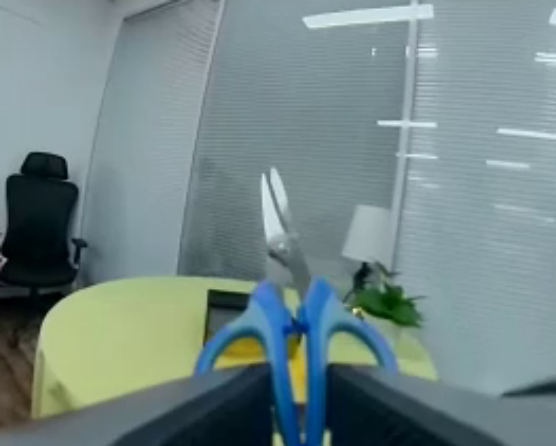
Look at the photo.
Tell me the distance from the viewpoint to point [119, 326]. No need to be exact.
0.7 metres

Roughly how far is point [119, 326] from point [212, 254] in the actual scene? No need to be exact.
0.9 metres

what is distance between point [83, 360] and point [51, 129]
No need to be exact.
2.2 metres

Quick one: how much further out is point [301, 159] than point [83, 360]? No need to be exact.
0.9 metres

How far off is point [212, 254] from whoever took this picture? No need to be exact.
1.6 metres

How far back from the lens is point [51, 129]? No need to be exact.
2.0 metres

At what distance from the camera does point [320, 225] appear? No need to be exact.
1.3 metres

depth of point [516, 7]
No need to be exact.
0.9 metres

